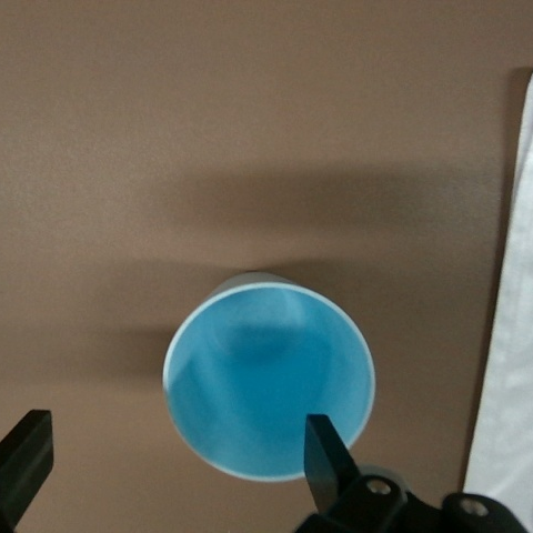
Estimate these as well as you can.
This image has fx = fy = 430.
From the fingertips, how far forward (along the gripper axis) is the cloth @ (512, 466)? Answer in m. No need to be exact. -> 0.07
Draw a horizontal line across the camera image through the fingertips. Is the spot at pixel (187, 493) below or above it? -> Below
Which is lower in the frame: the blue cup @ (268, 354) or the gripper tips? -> The gripper tips
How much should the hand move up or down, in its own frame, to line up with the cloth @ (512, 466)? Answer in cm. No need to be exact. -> 5 down
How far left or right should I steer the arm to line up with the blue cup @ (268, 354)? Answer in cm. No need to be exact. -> 4 to the right
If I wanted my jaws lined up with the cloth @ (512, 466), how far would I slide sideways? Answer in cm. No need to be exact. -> 18 to the right
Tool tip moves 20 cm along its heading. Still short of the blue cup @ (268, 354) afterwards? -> No
